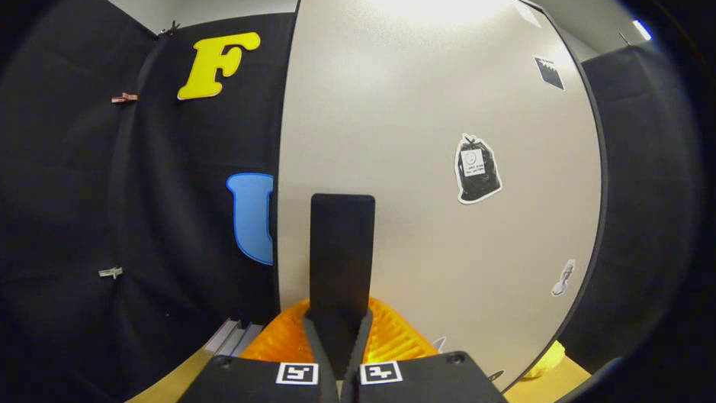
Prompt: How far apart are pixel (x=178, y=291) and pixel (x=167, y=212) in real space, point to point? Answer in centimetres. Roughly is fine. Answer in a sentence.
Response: The segment joining pixel (x=178, y=291) and pixel (x=167, y=212) has a length of 32 cm.

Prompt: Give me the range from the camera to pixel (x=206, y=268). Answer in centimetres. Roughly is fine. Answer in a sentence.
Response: In this image, the depth of pixel (x=206, y=268) is roughly 65 cm.

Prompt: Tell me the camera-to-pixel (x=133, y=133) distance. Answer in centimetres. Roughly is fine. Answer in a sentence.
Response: Pixel (x=133, y=133) is at a depth of 58 cm.

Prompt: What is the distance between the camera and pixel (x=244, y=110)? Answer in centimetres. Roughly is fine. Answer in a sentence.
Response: The distance from the camera to pixel (x=244, y=110) is 64 cm.

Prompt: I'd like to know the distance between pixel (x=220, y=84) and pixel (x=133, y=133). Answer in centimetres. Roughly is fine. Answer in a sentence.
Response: From pixel (x=220, y=84) to pixel (x=133, y=133) it is 41 cm.

